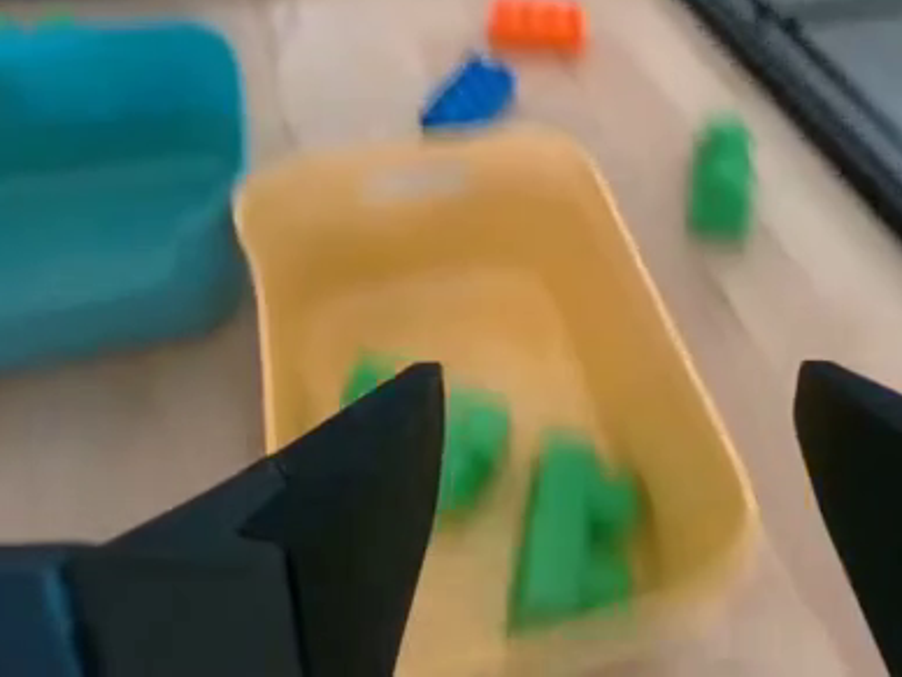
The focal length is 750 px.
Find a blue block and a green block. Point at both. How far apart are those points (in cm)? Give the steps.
Blue block: at (468, 103), depth ≈ 42.0 cm
Green block: at (721, 173), depth ≈ 37.4 cm
Gap in the image plane ≈ 13.9 cm
Depth gap = 42.0 − 37.4 = 4.6 cm
Total distance = √(gap in the image plane² + depth gap²) = √(13.9² + 4.6²) = 14.6 cm
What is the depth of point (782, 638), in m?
0.262
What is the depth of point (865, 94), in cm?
200.5
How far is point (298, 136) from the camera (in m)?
0.416
